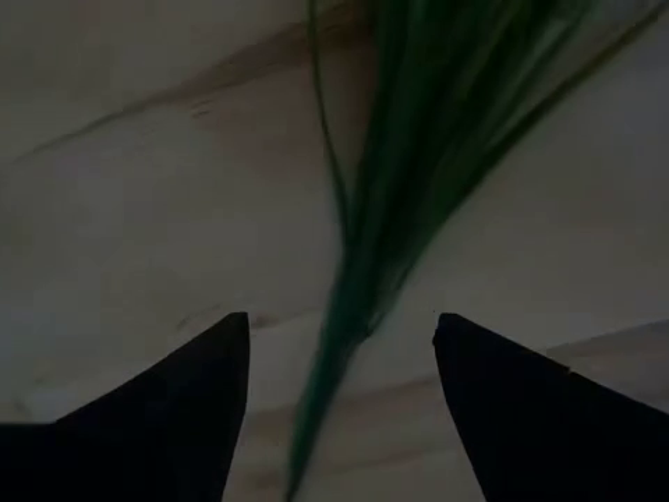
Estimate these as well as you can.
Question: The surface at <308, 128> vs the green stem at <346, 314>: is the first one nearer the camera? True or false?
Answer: True

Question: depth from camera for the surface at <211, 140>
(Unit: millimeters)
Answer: Roughly 140 millimeters

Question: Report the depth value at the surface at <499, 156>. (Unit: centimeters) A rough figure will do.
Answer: Roughly 14 centimeters

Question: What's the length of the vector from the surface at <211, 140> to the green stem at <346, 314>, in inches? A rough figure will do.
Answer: Roughly 3 inches

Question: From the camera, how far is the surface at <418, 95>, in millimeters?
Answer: Roughly 128 millimeters

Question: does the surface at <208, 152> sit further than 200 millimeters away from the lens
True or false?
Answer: False

